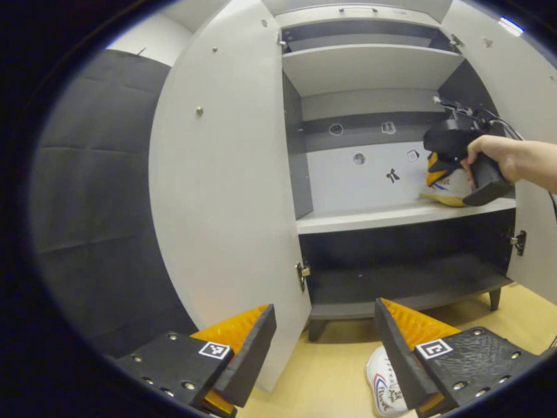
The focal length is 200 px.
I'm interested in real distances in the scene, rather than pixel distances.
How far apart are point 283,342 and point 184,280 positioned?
0.717 feet

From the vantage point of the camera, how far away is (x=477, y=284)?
24.3 centimetres

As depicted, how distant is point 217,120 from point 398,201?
599 mm

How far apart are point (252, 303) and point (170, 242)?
13.2 centimetres

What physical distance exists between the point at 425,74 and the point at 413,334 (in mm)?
808

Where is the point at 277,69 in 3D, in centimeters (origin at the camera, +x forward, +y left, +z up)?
(37.8, 2.7, 38.3)

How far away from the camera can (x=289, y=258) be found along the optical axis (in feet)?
1.099

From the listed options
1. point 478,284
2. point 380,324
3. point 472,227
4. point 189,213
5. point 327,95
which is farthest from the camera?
point 327,95

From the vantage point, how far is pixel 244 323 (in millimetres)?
112

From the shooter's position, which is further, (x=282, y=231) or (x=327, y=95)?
(x=327, y=95)

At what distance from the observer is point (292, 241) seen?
360mm

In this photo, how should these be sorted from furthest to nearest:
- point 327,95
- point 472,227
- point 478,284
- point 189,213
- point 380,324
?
point 327,95 > point 472,227 > point 478,284 > point 189,213 > point 380,324

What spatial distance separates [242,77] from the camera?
0.757 ft

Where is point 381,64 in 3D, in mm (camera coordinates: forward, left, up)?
(406, -285, 524)

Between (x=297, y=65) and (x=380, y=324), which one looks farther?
(x=297, y=65)

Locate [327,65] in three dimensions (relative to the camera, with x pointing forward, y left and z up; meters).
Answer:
(0.452, -0.116, 0.505)

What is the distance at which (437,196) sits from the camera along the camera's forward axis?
328 mm

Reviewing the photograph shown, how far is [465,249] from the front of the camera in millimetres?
416

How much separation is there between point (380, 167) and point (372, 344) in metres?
0.590

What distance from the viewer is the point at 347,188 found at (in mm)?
614

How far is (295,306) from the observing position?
0.312m

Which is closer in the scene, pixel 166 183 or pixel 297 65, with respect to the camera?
pixel 166 183

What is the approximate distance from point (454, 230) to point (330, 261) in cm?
44.3
